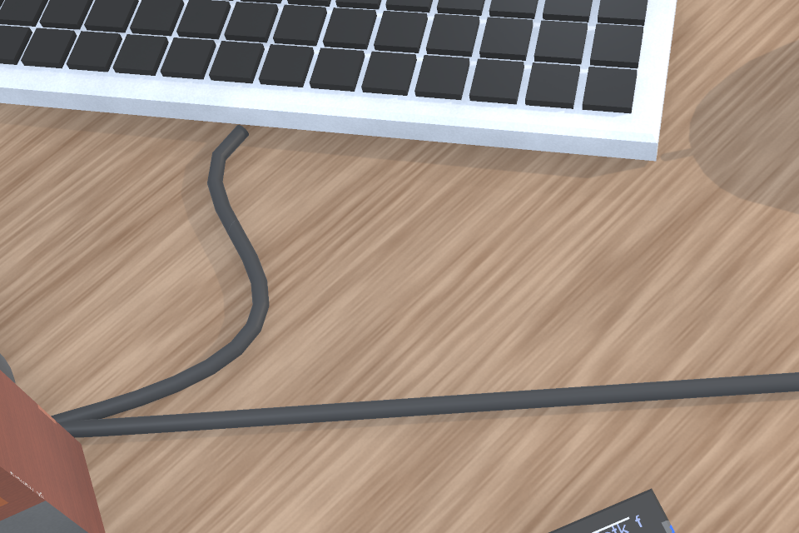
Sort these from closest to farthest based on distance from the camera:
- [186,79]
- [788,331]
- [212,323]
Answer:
[788,331]
[212,323]
[186,79]

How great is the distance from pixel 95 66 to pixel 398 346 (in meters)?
0.159

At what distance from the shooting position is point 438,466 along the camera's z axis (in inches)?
12.87

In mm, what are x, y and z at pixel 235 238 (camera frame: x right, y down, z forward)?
(-55, -9, 372)

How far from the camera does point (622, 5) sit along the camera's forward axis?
383mm

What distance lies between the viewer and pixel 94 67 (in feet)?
1.336

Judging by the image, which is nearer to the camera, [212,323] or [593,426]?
[593,426]

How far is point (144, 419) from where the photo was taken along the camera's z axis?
343mm

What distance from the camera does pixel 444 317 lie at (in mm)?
351

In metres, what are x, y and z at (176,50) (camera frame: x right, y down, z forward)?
(-0.082, -0.079, 0.404)

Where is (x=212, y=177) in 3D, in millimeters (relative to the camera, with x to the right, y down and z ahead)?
(-65, -31, 387)

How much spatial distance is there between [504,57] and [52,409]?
191mm

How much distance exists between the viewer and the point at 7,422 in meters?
0.287

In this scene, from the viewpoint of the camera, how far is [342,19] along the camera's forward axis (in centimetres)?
39.9

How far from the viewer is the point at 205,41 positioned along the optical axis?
0.404m

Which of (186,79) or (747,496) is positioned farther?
(186,79)

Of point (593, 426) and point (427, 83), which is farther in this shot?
point (427, 83)

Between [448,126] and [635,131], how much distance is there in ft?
0.204

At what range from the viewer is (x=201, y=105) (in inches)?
15.60

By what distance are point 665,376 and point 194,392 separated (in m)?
0.146

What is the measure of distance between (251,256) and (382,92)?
7.3 centimetres

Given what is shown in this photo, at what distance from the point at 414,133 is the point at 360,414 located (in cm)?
10.4

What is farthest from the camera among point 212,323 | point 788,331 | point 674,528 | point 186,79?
point 186,79
